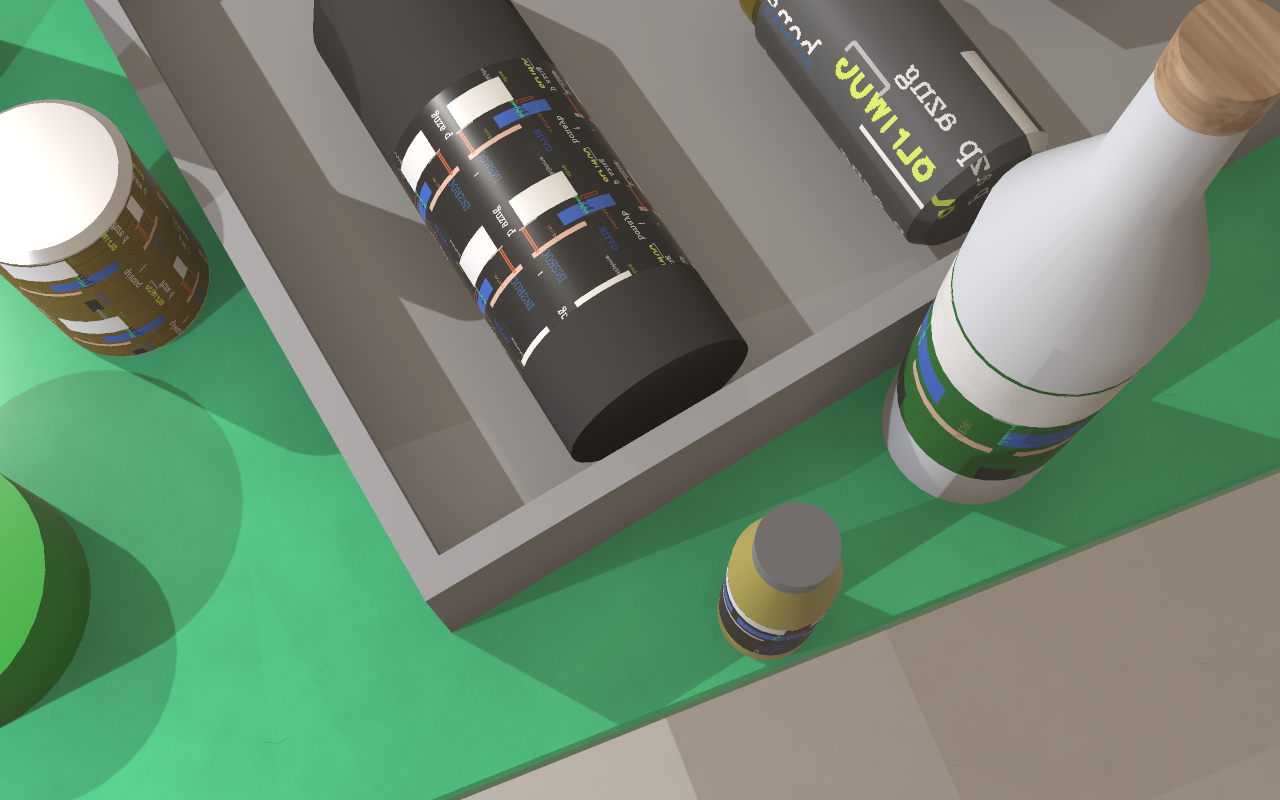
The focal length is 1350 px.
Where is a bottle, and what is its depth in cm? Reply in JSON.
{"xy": [1079, 268], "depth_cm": 40.8}
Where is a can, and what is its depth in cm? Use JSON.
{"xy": [93, 232], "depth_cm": 53.1}
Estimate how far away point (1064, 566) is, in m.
1.46
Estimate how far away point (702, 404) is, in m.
0.54
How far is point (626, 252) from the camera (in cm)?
54.9
